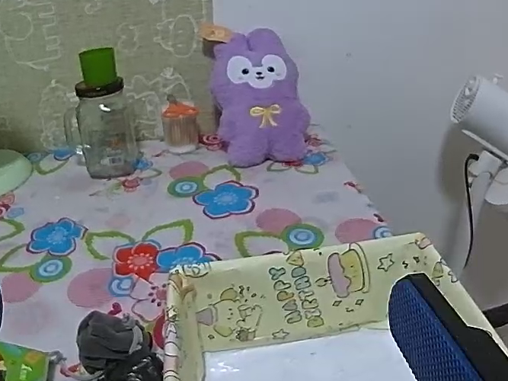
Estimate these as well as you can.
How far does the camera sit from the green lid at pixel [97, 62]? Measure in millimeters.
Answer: 644 mm.
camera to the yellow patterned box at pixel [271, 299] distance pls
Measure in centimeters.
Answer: The depth is 33.1 cm.
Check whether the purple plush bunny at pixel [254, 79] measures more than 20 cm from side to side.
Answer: No
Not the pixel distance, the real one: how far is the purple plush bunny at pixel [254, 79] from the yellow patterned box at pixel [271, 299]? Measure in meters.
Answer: roughly 0.417 m
